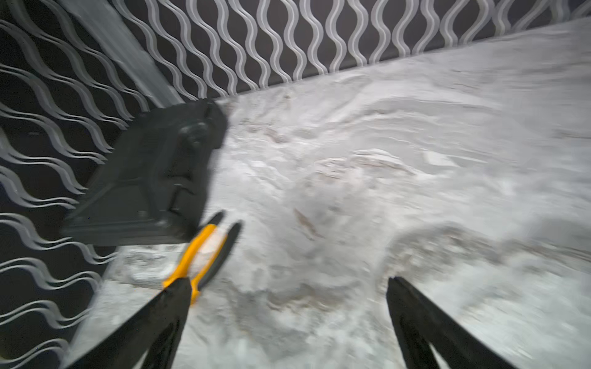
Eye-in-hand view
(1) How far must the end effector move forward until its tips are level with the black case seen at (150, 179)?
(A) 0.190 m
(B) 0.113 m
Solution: (A) 0.190 m
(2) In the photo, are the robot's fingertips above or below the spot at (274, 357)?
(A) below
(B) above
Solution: (B) above
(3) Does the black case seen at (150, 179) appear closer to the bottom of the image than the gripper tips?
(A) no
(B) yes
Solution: (A) no
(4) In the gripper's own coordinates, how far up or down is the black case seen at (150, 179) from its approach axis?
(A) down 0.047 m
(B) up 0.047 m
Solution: (A) down 0.047 m
